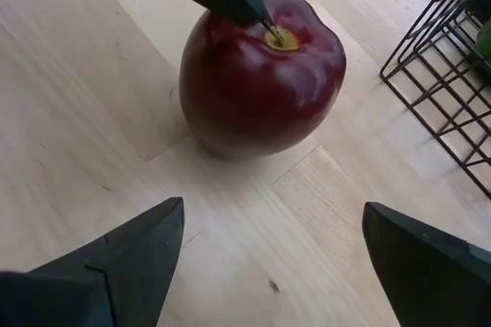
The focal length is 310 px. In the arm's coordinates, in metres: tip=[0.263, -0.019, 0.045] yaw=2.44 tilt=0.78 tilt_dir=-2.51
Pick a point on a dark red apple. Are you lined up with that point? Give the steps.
Dark red apple: pixel (261, 72)
Going straight down, the gripper lands at: (242, 236)
Offset right in the image ≈ -0.010 m, after correcting for the viewing angle (in raw pixels, the point is right of the landing spot)
Offset up in the image ≈ 0.047 m
Image right, in the arm's axes = (cos(yaw), sin(yaw)) = (cos(2.44), sin(2.44)) = (-0.764, 0.645)
Image up, in the arm's axes = (-sin(yaw), cos(yaw)) = (-0.645, -0.764)
Move = offset right × image right + offset up × image up = -0.010 × (-0.764, 0.645) + 0.047 × (-0.645, -0.764) = (-0.023, -0.042) m
New position = tip + move = (0.263, -0.019) + (-0.023, -0.042) = (0.240, -0.061) m
Length of the move = √((-0.023)² + (-0.042)²) = 0.048 m
Lined up (within 0.02 m)? 0.048 ≥ 0.02, so no
